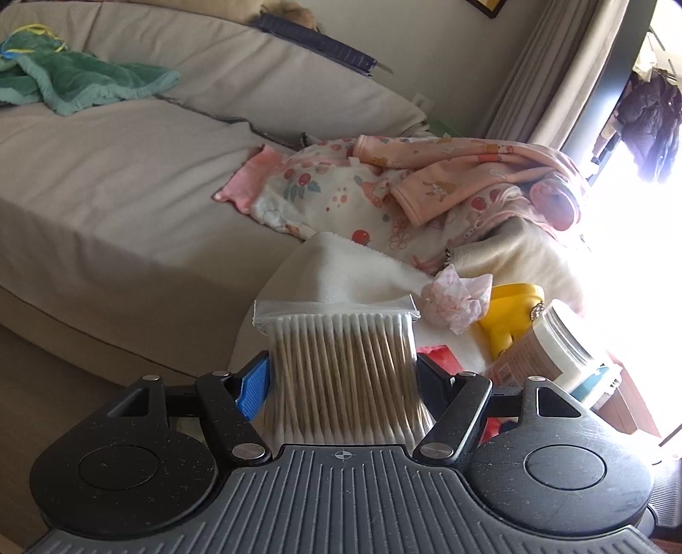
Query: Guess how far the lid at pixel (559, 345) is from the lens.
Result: roughly 20.0 cm
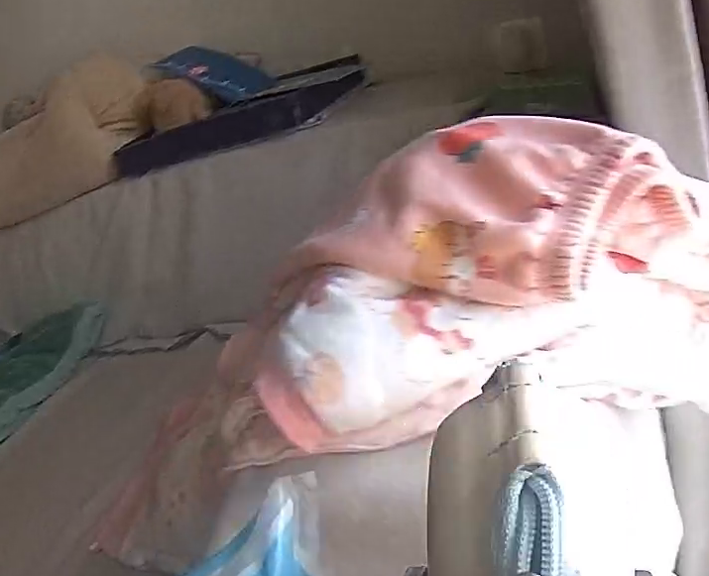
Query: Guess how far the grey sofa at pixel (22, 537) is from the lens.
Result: roughly 86.4 cm
